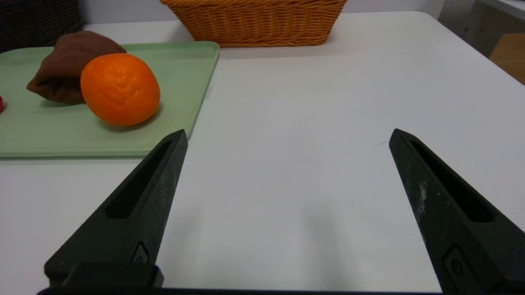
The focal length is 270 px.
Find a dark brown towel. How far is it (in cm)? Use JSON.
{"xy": [83, 45], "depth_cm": 33.9}
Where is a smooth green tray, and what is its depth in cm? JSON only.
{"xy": [48, 129], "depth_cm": 30.4}
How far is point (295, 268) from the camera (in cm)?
18.1
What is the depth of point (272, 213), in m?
0.213
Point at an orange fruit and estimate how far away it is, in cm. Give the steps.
Pixel: (119, 85)
Edges: (108, 54), (132, 125)
Size in pixels = √((132 - 108)² + (125 - 54)²) = 75 px
True size ≈ 7.4 cm
Distance = focal length × true size / size in pixels = 270 × 7.4 / 75 = 26.6 cm
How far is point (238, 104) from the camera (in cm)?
32.8
